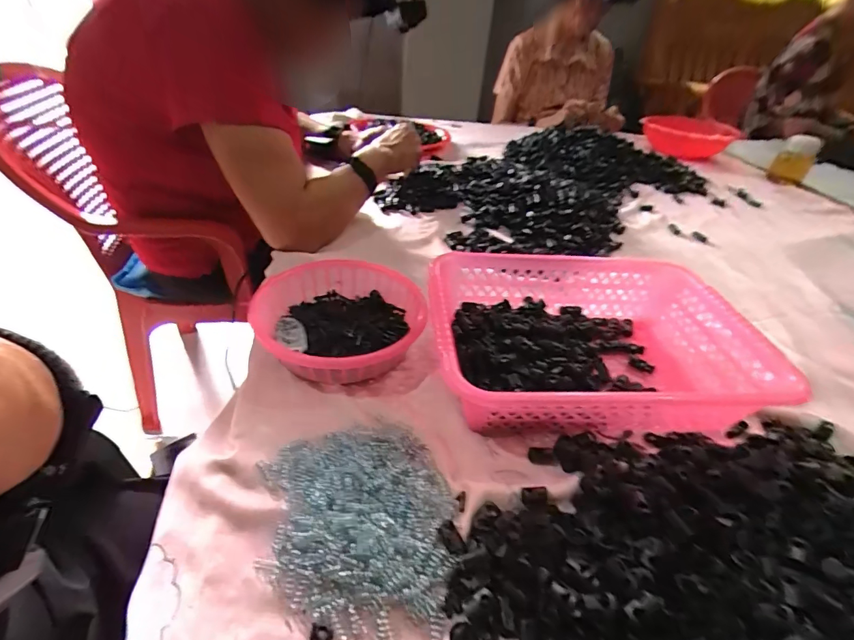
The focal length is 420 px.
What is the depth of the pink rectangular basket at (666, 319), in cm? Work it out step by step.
Edges: (440, 369), (808, 381)
Physical size: about 37.2 cm
Apparent size = sqrt((808 - 440)^2 + (381 - 369)^2) = 368 px
Distance = focal length * physical size / apparent size = 420 * 37.2 / 368 = 42.5 cm
